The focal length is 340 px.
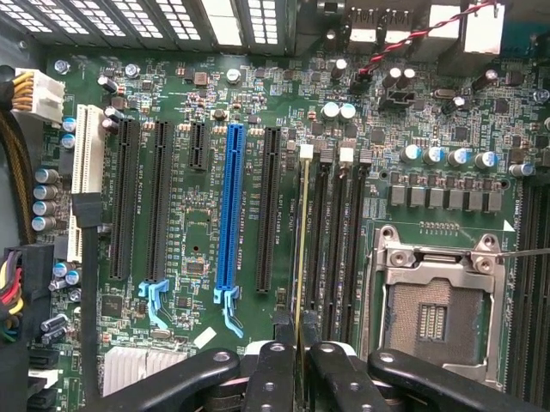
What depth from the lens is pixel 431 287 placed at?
0.608 feet

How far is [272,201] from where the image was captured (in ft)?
0.604

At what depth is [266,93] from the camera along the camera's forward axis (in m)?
0.192

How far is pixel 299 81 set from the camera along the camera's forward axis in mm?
191

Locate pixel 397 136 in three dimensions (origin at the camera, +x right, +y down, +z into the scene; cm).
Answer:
(6.9, -4.1, 18.9)

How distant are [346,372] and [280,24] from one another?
5.87 inches

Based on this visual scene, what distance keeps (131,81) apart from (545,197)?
0.239 meters

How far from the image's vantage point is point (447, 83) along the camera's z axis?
187 millimetres

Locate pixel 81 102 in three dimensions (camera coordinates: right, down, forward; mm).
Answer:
(-113, -63, 196)

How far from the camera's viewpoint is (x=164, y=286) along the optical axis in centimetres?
19.1

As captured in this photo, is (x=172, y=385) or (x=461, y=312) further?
(x=461, y=312)

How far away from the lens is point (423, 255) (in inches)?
7.33

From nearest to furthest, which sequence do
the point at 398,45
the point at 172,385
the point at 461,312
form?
the point at 172,385
the point at 398,45
the point at 461,312

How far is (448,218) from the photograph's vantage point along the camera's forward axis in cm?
18.8

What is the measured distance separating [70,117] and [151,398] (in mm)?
178

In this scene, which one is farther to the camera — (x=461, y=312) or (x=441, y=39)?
(x=461, y=312)

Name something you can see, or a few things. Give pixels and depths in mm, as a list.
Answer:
- CPU socket (434,305): 186 mm
- ram (298,257): 188 mm

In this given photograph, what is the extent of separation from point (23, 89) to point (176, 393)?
17.0 cm
